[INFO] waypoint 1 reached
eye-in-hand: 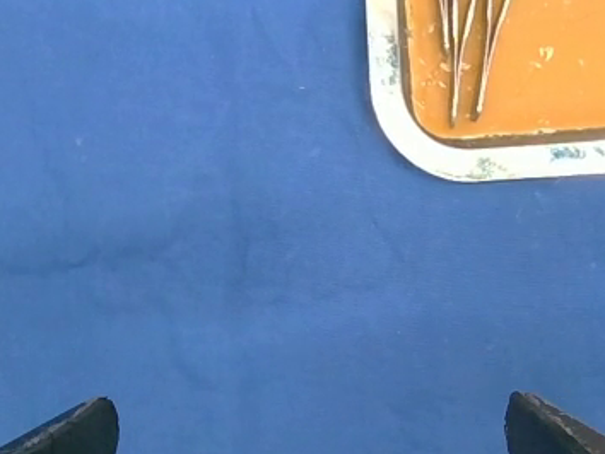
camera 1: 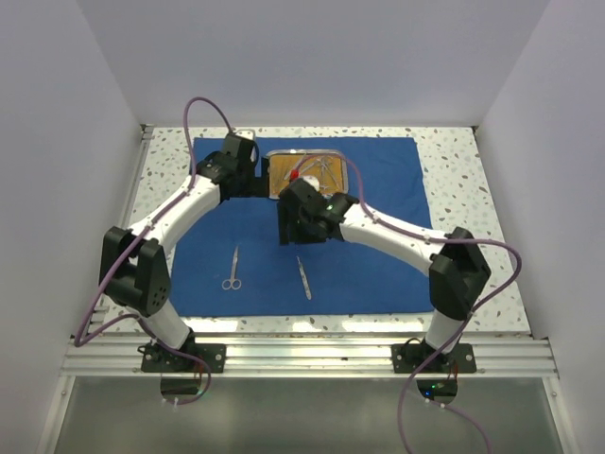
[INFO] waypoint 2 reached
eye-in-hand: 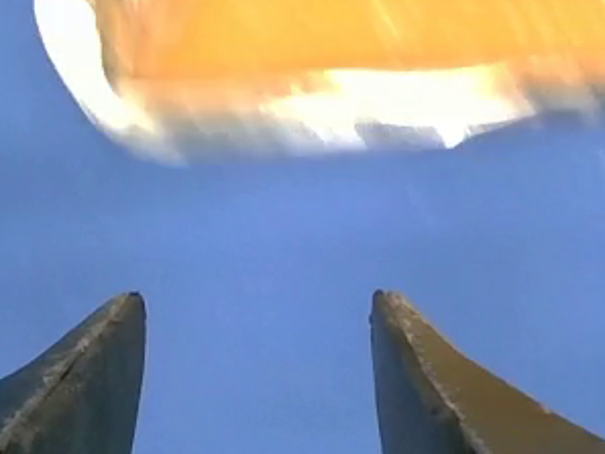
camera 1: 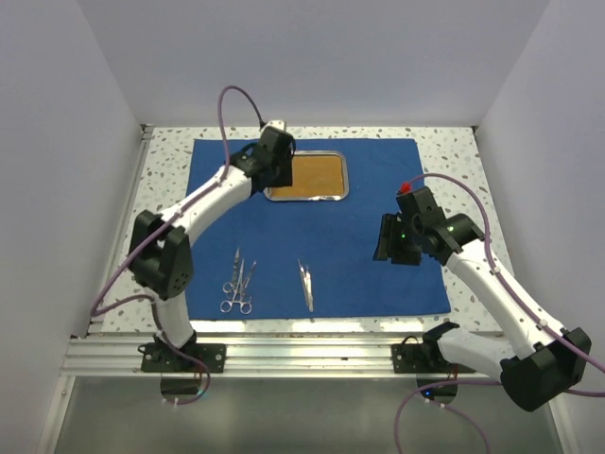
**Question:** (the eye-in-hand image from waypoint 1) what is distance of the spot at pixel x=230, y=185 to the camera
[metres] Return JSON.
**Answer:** {"answer_m": 0.269}

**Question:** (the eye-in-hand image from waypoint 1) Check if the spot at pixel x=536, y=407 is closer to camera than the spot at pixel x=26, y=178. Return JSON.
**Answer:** {"answer": true}

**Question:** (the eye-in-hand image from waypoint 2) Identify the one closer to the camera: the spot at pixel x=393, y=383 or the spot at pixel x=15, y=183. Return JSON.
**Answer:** {"answer": "spot at pixel x=393, y=383"}

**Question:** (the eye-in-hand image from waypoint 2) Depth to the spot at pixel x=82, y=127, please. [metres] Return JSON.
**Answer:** {"answer_m": 0.273}

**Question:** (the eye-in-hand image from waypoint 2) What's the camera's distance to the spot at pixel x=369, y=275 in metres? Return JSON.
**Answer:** {"answer_m": 0.292}

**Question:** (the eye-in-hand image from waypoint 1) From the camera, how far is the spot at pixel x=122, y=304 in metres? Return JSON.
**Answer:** {"answer_m": 0.273}

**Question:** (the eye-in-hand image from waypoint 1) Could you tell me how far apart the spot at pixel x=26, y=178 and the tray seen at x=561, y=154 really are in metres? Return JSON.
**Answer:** {"answer_m": 0.209}

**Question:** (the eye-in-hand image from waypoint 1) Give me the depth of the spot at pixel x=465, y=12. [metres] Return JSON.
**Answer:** {"answer_m": 0.262}

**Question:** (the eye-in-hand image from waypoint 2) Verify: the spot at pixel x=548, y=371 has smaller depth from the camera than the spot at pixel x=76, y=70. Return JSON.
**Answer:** {"answer": false}

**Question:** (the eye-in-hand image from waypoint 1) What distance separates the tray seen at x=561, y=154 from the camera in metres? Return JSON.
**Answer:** {"answer_m": 0.257}

